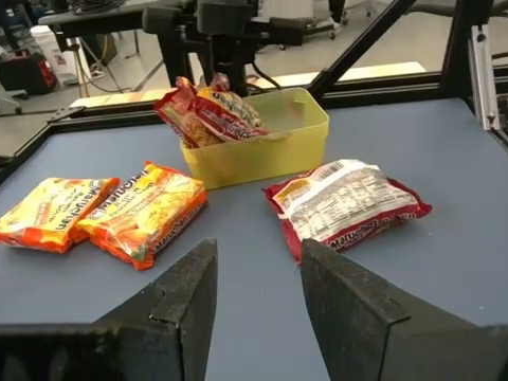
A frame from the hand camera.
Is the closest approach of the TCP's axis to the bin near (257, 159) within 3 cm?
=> no
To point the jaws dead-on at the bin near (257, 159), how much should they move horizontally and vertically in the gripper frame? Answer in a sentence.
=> It's 2.5 cm to the right and 5.2 cm down in the gripper's frame.
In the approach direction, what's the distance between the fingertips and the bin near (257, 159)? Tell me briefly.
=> Roughly 32.8 cm ahead of the tips.
